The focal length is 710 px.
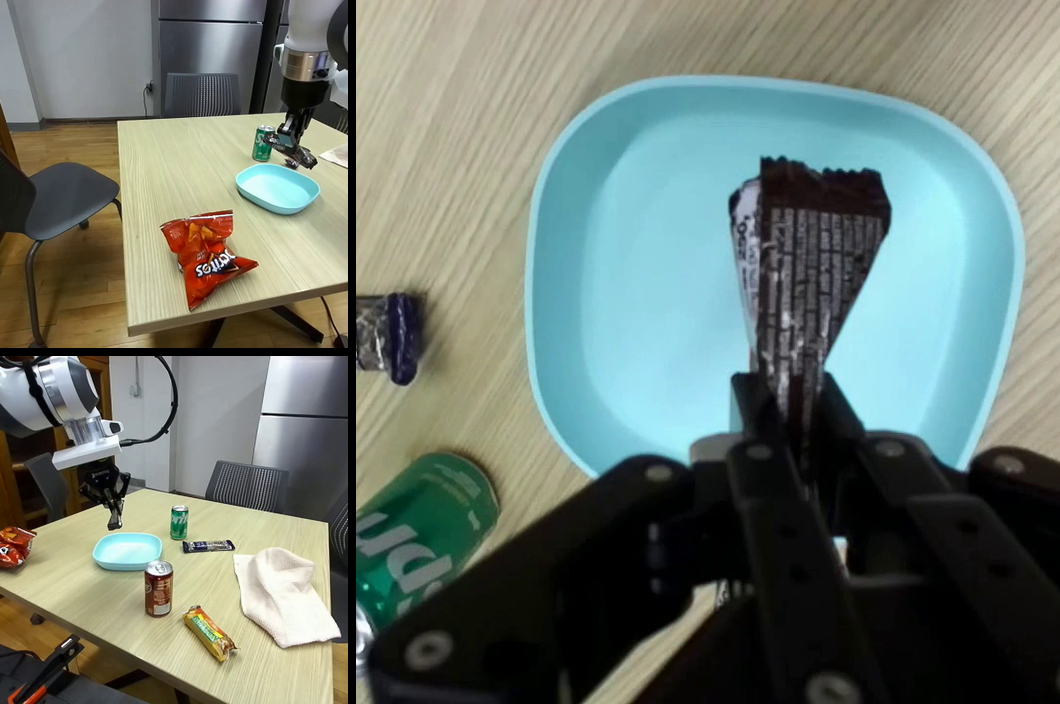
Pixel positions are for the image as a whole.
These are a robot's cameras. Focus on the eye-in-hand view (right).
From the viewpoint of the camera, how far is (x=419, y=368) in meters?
0.356

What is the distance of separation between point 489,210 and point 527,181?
2.4 cm

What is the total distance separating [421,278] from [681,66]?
161 mm

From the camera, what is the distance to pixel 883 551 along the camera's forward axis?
0.115 meters

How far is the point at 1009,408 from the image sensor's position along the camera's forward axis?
0.302m

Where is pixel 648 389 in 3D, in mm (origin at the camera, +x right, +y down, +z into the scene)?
(-28, 17, 332)

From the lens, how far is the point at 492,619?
0.087 metres

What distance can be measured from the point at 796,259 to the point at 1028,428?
196 mm

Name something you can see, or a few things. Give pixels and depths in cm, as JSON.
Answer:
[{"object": "dark brown wrapped snack bar", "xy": [816, 244], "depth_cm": 15.2}, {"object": "light blue shallow tray", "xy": [657, 272], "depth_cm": 31.1}]

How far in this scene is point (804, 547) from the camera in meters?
0.094

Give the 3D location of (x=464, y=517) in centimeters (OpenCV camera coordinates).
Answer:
(-11.9, 8.1, 34.2)

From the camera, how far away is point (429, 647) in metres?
0.083

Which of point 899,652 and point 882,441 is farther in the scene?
point 882,441

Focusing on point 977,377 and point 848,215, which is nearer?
point 848,215

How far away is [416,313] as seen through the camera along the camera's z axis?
1.102 feet

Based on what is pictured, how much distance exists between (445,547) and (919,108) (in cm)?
27.1

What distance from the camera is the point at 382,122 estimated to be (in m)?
0.310

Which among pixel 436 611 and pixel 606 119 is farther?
pixel 606 119
